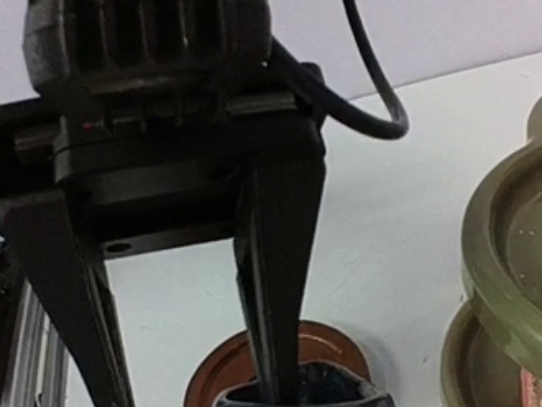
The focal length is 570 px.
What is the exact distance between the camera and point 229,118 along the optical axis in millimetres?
149

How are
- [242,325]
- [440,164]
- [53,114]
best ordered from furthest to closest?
[440,164] > [242,325] > [53,114]

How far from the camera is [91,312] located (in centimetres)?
13.5

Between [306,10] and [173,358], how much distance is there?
1.218 feet

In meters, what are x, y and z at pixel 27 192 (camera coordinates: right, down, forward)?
(-0.062, -0.004, 0.135)

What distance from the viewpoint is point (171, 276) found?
0.432 meters

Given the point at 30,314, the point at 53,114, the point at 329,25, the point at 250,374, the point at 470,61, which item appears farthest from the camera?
the point at 470,61

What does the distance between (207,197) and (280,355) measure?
2.42 inches

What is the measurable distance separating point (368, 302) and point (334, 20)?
0.329 m

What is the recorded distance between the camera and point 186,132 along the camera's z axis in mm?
144

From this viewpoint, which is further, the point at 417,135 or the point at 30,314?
the point at 417,135

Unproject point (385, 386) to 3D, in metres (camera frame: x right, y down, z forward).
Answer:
(0.064, 0.102, 0.300)

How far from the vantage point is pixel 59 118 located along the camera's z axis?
0.143 m

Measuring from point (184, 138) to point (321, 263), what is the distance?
0.886 ft

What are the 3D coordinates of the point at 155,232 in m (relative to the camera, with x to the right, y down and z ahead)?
(-0.038, 0.009, 0.181)

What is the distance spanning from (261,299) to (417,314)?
0.220 metres

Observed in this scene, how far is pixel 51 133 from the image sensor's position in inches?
5.66

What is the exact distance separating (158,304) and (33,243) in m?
0.288

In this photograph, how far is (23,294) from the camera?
43.9 cm

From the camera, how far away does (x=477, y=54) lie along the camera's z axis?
61.0 cm

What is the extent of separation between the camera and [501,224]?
7.40 inches

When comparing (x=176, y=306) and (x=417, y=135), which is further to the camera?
(x=417, y=135)

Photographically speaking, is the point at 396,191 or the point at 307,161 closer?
the point at 307,161
